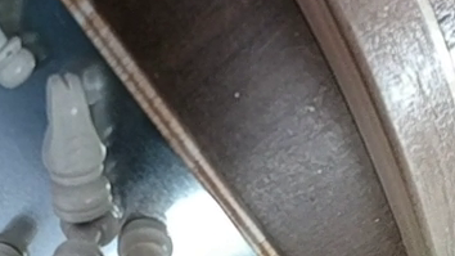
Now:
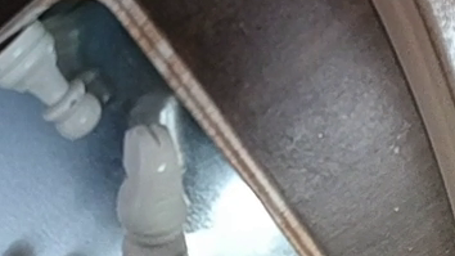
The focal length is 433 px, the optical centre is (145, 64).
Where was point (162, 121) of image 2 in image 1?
[87, 77]
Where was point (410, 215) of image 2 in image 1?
[334, 178]
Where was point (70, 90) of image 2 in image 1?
[7, 43]
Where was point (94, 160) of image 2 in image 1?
[31, 111]
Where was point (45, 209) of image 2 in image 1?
out of view
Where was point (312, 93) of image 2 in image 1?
[227, 54]
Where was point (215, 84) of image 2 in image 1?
[136, 44]
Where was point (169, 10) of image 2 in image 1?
out of view
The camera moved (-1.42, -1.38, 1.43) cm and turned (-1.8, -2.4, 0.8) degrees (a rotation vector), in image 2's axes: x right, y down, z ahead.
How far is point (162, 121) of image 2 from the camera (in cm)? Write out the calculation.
In image 1: (87, 77)
Lens distortion: small
Without the rotation = (87, 77) rotated by (1.8, 2.4, -0.8) degrees = (105, 64)
Parallax in x = 105 - 162 = -57 px
Pixels from centre = 105 - 145 = -40 px
Depth = (focal length × move right - pixels from centre × move ahead) / parallax = (433 × (-1.42) - (-40) × 1.43) / (-57) = (-614.86 - (-57.2)) / (-57) = -557.66 / (-57) = 9.8 cm
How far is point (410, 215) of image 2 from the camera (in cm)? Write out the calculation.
In image 1: (334, 178)
Lens distortion: too large to triangulate
Depth ≈ 10.6 cm
